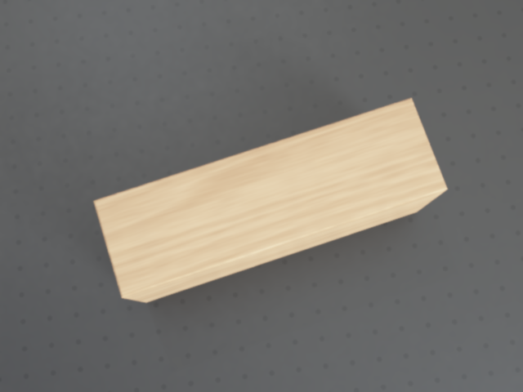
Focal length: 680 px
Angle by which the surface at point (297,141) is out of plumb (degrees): 90
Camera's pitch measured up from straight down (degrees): 11
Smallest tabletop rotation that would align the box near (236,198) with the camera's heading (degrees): 73
